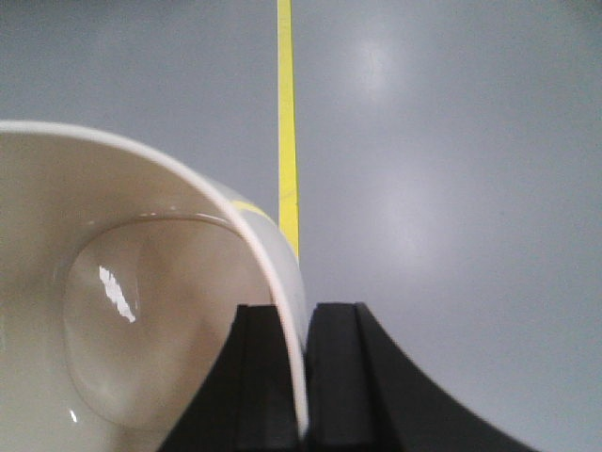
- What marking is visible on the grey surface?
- A straight yellow line
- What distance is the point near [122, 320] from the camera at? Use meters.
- 0.19 m
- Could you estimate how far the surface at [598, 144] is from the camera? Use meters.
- 1.43 m
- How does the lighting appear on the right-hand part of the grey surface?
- As soft, diffuse bright reflections
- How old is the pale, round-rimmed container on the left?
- The age of the container cannot be determined from the photo.
